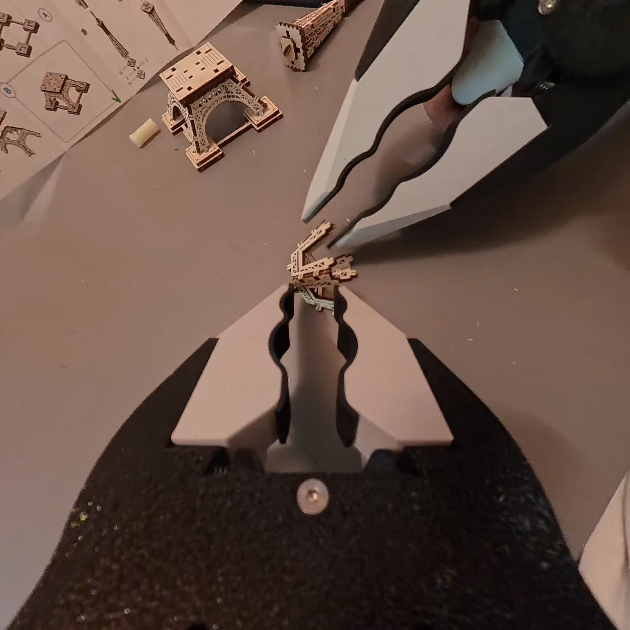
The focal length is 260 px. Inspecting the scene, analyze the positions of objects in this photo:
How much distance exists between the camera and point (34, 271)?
0.216 meters

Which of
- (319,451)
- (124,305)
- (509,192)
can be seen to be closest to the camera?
(319,451)

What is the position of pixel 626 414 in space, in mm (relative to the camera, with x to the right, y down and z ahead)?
(139, 44, 118)

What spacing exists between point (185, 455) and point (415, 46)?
0.511 feet

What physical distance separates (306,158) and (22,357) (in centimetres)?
25.3

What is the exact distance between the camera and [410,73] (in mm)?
104

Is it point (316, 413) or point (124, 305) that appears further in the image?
point (124, 305)

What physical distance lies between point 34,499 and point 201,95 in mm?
285

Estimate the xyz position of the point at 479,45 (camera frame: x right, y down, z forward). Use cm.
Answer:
(7.0, -11.4, 11.2)

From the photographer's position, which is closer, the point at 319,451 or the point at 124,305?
the point at 319,451

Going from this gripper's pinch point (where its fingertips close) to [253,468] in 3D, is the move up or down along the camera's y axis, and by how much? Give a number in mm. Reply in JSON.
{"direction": "down", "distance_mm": 48}

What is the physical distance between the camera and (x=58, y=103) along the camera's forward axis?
24.1cm

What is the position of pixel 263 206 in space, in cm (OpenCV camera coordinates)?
(-3.8, -8.0, 19.3)

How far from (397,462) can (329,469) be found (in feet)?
0.269

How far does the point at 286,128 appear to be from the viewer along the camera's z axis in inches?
8.41

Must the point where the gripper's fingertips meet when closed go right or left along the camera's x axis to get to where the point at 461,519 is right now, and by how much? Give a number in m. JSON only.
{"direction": "right", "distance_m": 0.026}

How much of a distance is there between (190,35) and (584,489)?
46.0 cm

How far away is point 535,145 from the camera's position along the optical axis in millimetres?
107

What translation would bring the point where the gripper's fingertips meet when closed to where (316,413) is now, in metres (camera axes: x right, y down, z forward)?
(0.001, 0.068, -0.010)

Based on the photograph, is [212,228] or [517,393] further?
[212,228]

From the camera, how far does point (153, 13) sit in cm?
24.8

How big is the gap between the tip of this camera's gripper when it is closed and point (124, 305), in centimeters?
14.1

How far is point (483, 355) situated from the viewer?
5.35 inches

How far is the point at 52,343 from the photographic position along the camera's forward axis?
0.625 feet

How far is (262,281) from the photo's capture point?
0.175 m

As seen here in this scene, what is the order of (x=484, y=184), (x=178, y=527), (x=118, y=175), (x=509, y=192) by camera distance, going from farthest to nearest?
(x=118, y=175) > (x=509, y=192) > (x=484, y=184) > (x=178, y=527)

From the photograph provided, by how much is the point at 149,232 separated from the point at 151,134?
0.106 metres
